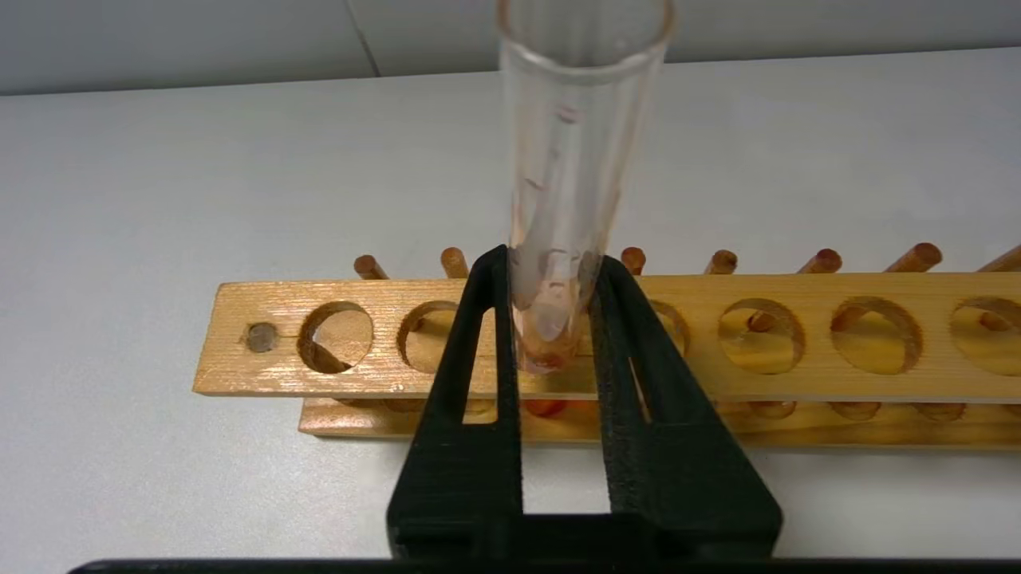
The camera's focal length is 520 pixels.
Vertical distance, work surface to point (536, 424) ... 1.7 centimeters
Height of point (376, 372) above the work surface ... 9.1 centimeters
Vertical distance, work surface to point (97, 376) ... 0.0 centimeters
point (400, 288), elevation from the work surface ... 9.2 centimeters
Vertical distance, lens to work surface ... 22.9 centimeters
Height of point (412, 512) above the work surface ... 15.7 centimeters
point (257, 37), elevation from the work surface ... 2.9 centimeters
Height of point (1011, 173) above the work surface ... 0.0 centimeters
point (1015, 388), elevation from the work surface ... 9.1 centimeters
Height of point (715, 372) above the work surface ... 9.1 centimeters
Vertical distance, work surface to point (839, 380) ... 9.2 centimeters
